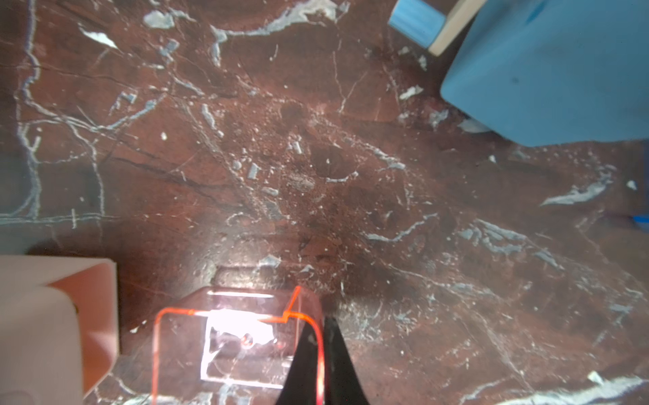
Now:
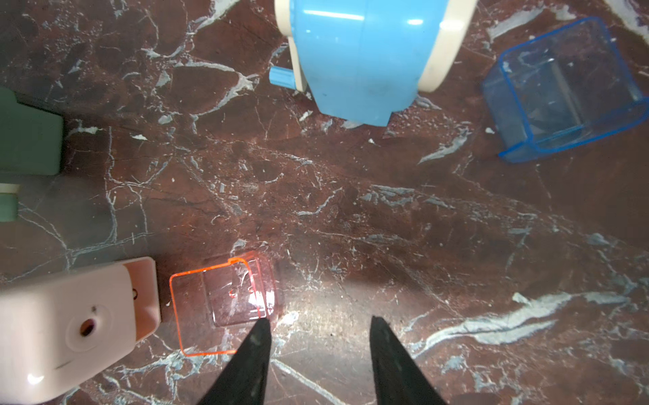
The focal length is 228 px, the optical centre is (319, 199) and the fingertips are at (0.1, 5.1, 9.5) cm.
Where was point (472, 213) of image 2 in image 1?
[580, 279]
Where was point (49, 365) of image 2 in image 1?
out of view
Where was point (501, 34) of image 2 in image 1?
out of view
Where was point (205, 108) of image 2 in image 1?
[243, 25]
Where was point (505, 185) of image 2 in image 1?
[624, 254]
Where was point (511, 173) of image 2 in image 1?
[635, 242]
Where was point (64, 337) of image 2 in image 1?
out of view
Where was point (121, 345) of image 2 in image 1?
out of view
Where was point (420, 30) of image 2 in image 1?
out of view
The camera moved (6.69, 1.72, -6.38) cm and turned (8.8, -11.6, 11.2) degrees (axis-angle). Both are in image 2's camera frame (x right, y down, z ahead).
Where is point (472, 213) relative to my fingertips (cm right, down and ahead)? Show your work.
Same point in image 1: (580, 279)
Lens distortion: small
Without the rotation = (580, 279) rotated by (-8.8, 11.6, -11.2) degrees = (769, 275)
Parallax in x = 769 - 472 = 297 px
Pixels from centre = 769 - 319 = 450 px
Depth = (focal length * move right - pixels from centre * move ahead) / parallax = (228 * 6.69 - 450 * (-6.38)) / 297 = (1525.32 - (-2871)) / 297 = 4396.32 / 297 = 14.8 cm
Right of the camera = (x - centre x) * depth / focal length = (472 - 319) * 14.8 / 228 = 9.9 cm
Down from the camera = (y - centre y) * depth / focal length = (213 - 199) * 14.8 / 228 = 0.9 cm
From the fingertips = (right, down, depth) - fingertips = (9.9, 0.9, 14.8) - (0.1, 5.1, 9.5) = (9.8, -4.2, 5.3) cm
Between the fingers? no
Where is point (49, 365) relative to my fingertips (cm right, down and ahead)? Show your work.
Same point in image 1: out of view, so can't triangulate
Estimated depth ~ 11.0 cm
Right of the camera ~ -13.0 cm
Down from the camera ~ 7.5 cm
From the fingertips = (right, down, depth) - fingertips = (-13.0, 7.5, 11.0) - (0.1, 5.1, 9.5) = (-13.1, 2.4, 1.5) cm
Between the fingers? no
